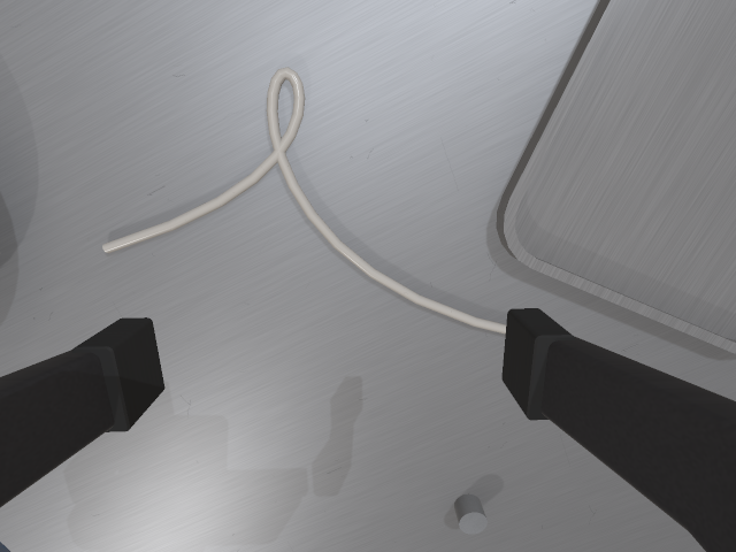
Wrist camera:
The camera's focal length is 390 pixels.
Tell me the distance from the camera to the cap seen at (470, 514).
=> 10.9 in
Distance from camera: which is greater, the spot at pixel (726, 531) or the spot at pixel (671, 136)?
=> The spot at pixel (671, 136)
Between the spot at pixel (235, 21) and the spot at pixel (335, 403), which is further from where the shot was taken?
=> The spot at pixel (335, 403)
